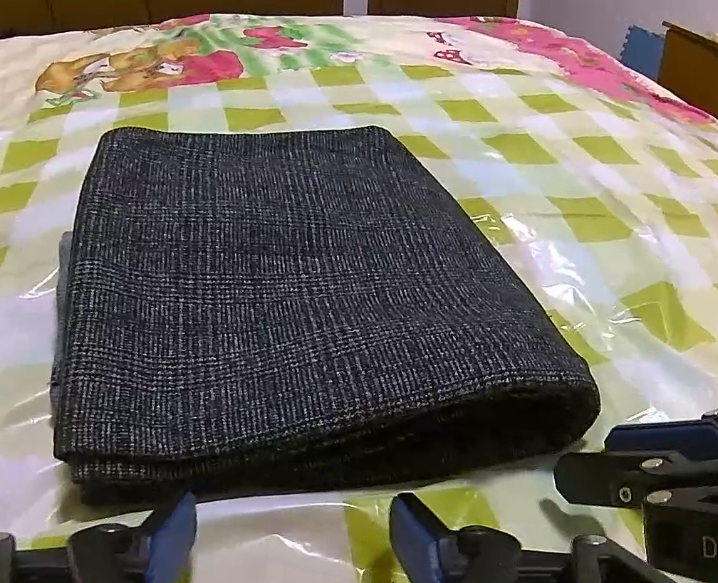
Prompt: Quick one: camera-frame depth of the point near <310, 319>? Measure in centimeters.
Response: about 22.7 cm

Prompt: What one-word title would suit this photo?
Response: Fabric

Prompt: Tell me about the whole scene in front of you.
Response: A dark grey plaid piece of fabric lies folded on a surface covered with a shiny, colourful sheet of green and white checks and cartoon-like prints. Black and blue gripper parts show along the bottom and right edges. Brown wooden furniture is partly visible in the background.

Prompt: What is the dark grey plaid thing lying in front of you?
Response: It is a folded piece of fabric, possibly a garment.

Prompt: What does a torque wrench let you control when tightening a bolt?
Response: How much turning force is applied

